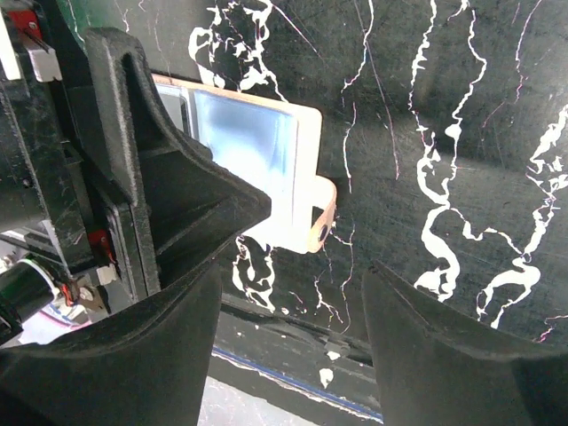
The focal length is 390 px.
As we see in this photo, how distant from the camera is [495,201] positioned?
19.2 cm

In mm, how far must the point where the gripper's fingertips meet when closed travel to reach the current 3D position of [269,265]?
150

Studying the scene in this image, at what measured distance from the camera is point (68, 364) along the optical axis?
5.1 cm

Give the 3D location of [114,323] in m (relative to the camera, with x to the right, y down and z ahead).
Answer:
(-0.037, 0.024, 0.085)

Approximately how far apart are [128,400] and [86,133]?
0.111m

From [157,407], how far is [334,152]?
168 mm

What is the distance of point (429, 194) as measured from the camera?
0.207 metres

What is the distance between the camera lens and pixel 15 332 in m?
0.442

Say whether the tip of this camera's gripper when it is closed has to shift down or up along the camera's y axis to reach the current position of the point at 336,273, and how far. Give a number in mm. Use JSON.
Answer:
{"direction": "down", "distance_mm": 22}

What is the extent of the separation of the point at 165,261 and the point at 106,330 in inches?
3.57

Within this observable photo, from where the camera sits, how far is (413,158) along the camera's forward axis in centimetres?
20.0

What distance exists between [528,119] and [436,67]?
47mm

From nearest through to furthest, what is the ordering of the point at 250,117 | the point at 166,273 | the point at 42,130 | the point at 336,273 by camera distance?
the point at 42,130
the point at 166,273
the point at 250,117
the point at 336,273

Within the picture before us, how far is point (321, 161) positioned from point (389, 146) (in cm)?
4.2

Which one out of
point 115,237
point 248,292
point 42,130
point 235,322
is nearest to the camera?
point 42,130

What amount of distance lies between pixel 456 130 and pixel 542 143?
3.7 cm

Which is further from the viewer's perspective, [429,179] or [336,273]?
[336,273]

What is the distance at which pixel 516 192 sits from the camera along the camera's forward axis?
18.5cm

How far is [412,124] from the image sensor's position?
19.1cm

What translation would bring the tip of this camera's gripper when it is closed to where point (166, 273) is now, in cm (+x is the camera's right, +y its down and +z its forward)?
(-5.4, 0.6, 2.0)

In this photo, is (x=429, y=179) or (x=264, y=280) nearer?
(x=429, y=179)

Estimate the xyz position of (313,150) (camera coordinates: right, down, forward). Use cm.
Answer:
(1.7, -3.6, 22.1)

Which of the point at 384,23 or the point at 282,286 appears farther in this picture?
the point at 282,286

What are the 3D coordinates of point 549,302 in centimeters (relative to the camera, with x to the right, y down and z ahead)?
(14.7, 4.9, 20.6)

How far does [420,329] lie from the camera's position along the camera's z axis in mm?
80

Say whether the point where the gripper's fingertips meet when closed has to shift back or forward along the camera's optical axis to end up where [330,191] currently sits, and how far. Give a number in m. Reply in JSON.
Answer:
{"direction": "forward", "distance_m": 0.082}

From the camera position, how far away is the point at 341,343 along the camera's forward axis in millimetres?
313
